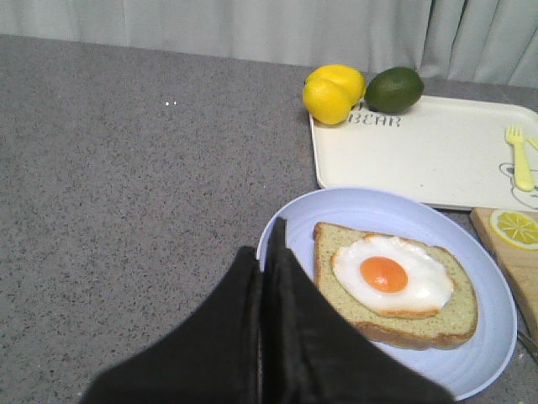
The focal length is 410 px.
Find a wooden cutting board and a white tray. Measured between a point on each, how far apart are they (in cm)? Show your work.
Wooden cutting board: pixel (518, 264), depth ≈ 41.1 cm
White tray: pixel (441, 155), depth ≈ 57.0 cm
Gap in the image plane ≈ 11.9 cm
Depth gap = 57.0 - 41.1 = 15.9 cm
Total distance = √(gap in the image plane² + depth gap²) = √(11.9² + 15.9²) = 19.9 cm
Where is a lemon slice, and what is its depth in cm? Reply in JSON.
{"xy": [516, 227], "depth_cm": 44.6}
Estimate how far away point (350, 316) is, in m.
0.337
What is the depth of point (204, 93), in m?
0.641
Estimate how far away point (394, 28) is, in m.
0.715
